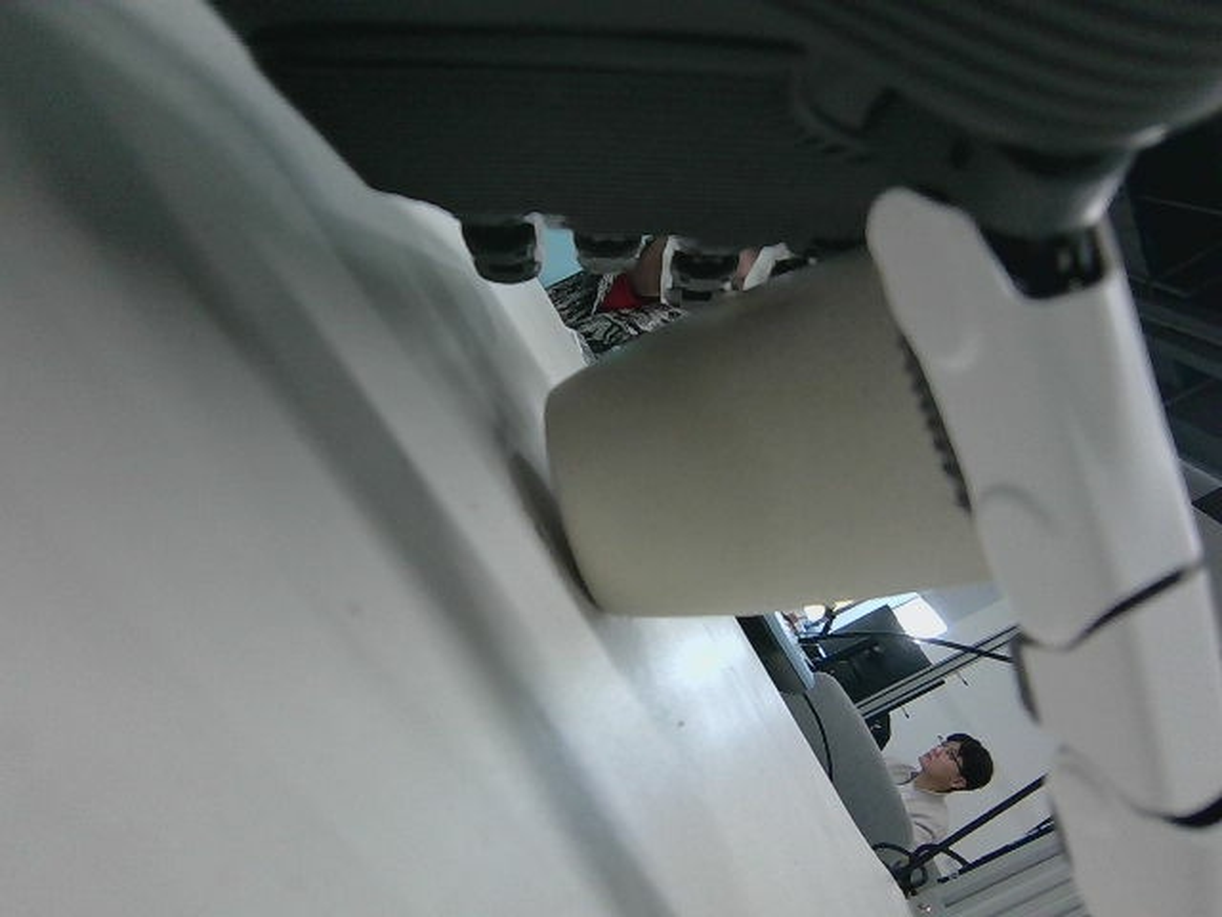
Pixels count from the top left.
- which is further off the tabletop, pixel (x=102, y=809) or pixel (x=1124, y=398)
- Pixel (x=1124, y=398).
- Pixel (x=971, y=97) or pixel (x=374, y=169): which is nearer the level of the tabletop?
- Pixel (x=374, y=169).
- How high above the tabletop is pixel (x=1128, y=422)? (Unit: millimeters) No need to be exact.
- 70 millimetres.
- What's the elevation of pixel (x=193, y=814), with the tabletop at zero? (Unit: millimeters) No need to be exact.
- 0 millimetres.
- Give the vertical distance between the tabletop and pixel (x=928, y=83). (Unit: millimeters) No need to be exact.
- 63 millimetres.
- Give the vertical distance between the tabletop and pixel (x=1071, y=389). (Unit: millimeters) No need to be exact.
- 67 millimetres.
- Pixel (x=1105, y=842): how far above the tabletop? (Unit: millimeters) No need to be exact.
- 54 millimetres.
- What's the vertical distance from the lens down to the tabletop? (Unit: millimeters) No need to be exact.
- 39 millimetres.
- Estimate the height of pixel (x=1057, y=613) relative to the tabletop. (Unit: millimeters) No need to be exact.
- 59 millimetres.
